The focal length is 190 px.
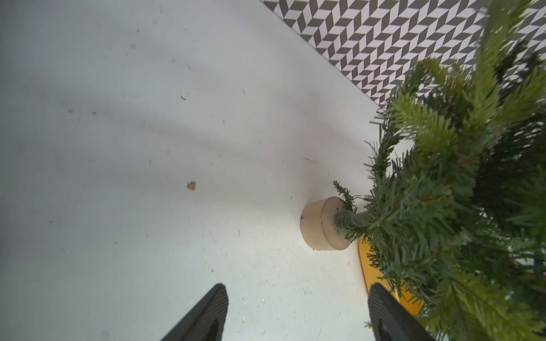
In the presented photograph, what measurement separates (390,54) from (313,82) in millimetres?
201

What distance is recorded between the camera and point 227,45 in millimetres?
325

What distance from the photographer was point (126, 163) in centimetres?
19.6

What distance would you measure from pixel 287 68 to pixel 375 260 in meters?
0.393

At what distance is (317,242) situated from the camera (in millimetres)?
297

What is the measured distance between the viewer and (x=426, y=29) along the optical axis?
0.416 m

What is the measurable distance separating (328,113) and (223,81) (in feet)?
0.877

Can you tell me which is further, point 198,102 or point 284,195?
point 284,195

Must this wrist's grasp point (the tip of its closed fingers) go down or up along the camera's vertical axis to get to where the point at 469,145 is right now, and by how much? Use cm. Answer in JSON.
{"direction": "up", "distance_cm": 7.1}

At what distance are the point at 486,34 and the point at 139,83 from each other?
314mm

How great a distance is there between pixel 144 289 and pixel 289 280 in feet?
0.576

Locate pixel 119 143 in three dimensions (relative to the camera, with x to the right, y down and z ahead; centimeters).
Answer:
(-17.3, -3.5, 19.6)

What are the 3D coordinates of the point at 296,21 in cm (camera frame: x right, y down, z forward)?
(2.2, -33.1, 42.1)

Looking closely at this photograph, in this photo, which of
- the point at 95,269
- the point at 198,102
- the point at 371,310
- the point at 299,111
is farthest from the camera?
the point at 299,111

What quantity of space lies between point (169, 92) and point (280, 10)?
317 millimetres

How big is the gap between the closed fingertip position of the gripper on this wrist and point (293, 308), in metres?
0.213

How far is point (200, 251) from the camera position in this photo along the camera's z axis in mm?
217

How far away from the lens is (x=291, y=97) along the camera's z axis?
15.66 inches

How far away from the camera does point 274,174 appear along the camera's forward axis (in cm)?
31.2

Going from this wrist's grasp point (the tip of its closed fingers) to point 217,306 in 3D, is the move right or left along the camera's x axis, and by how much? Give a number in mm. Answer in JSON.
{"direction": "left", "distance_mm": 29}

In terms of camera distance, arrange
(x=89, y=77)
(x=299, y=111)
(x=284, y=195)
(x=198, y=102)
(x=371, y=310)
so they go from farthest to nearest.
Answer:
(x=299, y=111) → (x=284, y=195) → (x=198, y=102) → (x=89, y=77) → (x=371, y=310)

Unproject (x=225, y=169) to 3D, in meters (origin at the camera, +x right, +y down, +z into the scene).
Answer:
(-0.083, -0.013, 0.261)

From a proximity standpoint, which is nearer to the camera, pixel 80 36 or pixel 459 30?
pixel 80 36

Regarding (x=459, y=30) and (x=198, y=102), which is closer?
(x=198, y=102)

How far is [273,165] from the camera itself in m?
0.316

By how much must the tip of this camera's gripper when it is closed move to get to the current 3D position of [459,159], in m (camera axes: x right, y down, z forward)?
(0.108, -0.063, 0.024)

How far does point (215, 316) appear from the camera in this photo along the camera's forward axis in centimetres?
7.9
